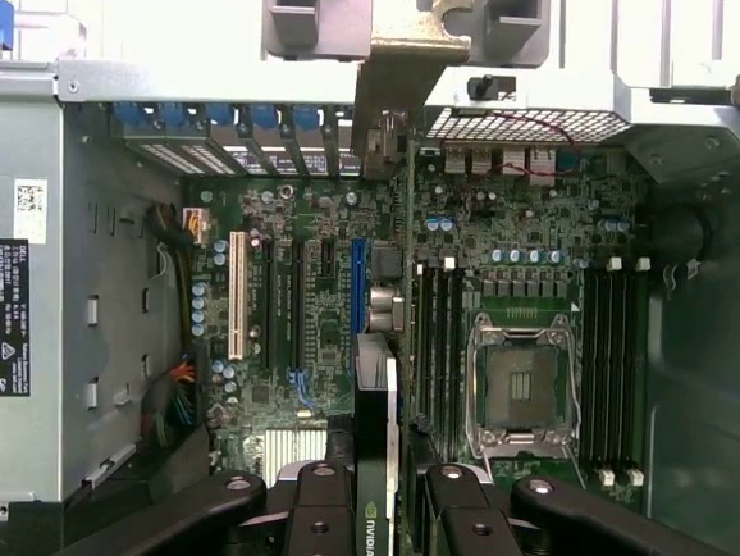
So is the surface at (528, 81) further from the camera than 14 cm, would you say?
Yep
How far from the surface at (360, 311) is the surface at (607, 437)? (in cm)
19.7
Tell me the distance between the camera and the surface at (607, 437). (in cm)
36.0
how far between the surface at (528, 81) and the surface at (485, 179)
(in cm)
14.8
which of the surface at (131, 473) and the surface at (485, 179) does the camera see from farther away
surface at (485, 179)
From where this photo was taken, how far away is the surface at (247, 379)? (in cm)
34.6
